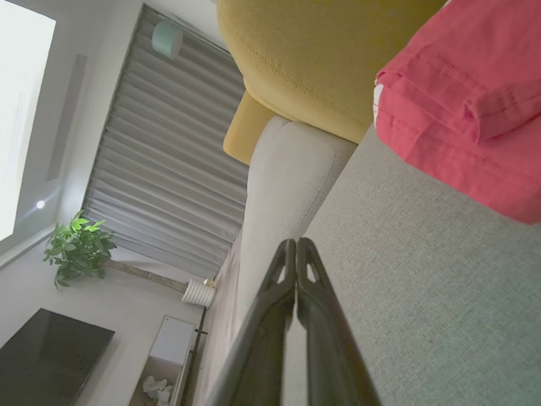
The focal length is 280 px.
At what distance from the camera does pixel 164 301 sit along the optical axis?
3479 mm

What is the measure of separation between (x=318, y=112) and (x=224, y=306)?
2.527 m

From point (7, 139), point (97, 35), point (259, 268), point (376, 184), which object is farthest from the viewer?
point (97, 35)

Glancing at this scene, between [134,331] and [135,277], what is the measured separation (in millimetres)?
841

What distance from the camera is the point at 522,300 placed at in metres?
0.118

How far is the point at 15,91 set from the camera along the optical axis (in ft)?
8.163

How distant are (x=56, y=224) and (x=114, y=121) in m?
1.624

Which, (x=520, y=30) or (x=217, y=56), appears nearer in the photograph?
(x=520, y=30)

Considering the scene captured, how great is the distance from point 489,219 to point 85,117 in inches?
166.24

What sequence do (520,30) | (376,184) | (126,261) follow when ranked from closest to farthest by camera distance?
(520,30) → (376,184) → (126,261)

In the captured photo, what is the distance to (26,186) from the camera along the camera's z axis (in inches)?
124.05

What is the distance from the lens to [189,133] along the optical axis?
12.121 ft

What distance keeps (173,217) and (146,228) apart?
43.1 cm

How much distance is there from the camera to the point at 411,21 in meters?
0.453

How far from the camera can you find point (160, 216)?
13.159 ft

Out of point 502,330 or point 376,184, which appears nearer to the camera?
point 502,330

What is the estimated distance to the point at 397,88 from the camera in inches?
6.61

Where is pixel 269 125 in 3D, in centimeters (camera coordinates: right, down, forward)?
(-0.2, -67.4, 250.6)

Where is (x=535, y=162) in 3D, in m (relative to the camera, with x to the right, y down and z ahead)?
(0.109, -0.017, 0.104)

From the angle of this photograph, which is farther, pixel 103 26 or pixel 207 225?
pixel 207 225

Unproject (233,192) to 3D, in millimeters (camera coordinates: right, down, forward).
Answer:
(-512, -138, 3943)

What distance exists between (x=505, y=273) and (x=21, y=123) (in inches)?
140.51

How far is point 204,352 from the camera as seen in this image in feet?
8.629
